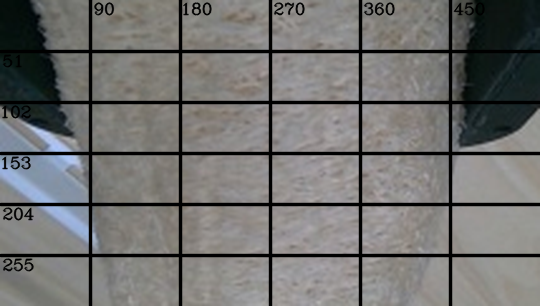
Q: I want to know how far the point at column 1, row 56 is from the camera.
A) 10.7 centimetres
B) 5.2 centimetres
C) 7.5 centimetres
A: C
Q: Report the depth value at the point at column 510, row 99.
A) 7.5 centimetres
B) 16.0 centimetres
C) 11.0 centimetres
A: A
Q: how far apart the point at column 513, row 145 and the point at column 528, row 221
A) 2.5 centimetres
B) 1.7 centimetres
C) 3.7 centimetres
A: C
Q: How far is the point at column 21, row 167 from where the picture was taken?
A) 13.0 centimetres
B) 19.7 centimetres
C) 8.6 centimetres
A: B
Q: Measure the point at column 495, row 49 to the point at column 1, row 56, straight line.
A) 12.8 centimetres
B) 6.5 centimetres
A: B
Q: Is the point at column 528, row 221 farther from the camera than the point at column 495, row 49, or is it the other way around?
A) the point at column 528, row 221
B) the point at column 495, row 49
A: A
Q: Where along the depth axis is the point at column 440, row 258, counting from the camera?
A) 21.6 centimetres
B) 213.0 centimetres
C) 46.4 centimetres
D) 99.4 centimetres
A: A
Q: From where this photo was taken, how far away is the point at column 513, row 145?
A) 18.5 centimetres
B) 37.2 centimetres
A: A
